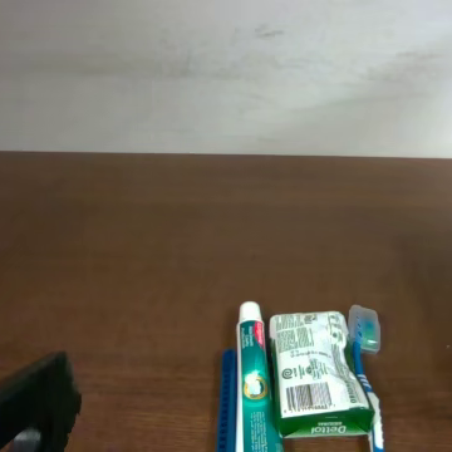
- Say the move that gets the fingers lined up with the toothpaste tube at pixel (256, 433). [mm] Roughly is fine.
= 10 to the left, 141 down
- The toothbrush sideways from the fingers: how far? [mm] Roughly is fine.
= 69 to the right
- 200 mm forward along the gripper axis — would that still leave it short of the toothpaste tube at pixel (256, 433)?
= no
